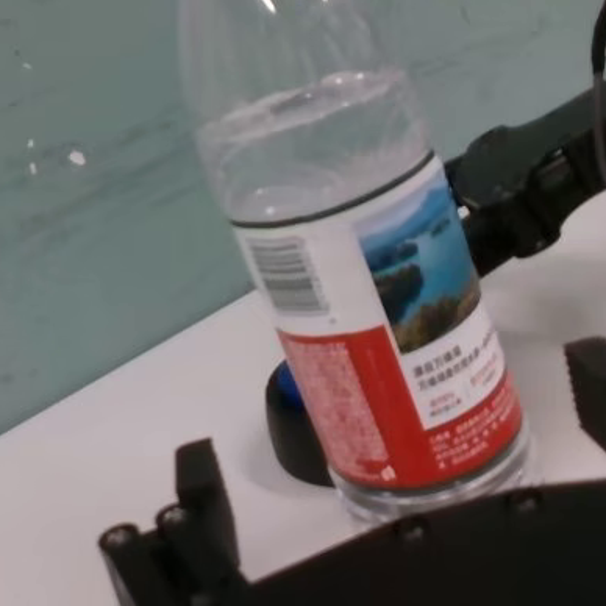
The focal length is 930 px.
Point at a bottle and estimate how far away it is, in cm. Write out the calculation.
Pixel: (328, 183)
Edges: (225, 213), (425, 138)
Apparent size = √((425 − 225)² + (213 − 138)²) = 214 px
Actual size ≈ 6.0 cm
Distance = focal length × actual size / apparent size = 930 × 6.0 / 214 = 26.1 cm
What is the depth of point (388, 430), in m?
0.275
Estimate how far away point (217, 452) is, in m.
0.424
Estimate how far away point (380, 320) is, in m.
0.263
